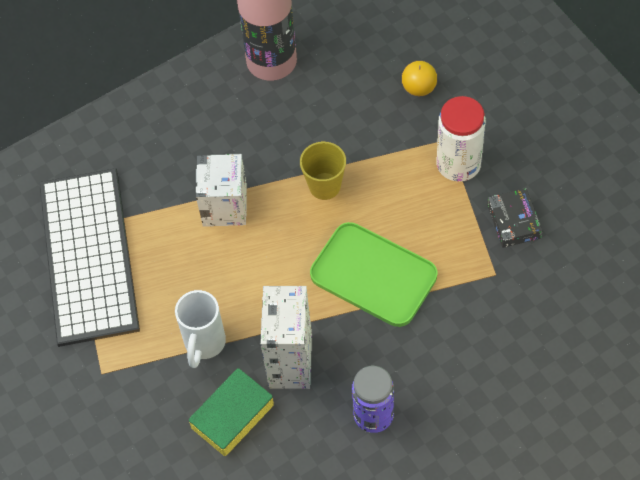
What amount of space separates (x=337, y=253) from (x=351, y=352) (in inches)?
6.80

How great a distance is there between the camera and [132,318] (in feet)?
7.464

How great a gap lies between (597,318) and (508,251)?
0.585 ft

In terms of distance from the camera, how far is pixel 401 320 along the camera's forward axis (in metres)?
2.266

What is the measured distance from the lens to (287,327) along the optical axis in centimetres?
208.9

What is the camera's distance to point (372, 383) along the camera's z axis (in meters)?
2.086

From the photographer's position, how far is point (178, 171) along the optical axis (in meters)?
2.420

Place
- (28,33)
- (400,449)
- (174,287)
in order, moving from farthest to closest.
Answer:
1. (28,33)
2. (174,287)
3. (400,449)

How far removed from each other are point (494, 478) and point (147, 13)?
1862 mm

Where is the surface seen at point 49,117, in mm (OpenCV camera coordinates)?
(-649, -294, 3474)

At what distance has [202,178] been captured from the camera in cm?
229.4

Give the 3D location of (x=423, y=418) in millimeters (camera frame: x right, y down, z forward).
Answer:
(157, 270, 2193)

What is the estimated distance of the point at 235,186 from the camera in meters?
2.285

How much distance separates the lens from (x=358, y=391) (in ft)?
6.829

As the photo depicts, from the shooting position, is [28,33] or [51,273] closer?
[51,273]

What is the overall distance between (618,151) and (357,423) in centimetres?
64.8

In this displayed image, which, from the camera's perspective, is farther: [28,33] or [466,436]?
[28,33]
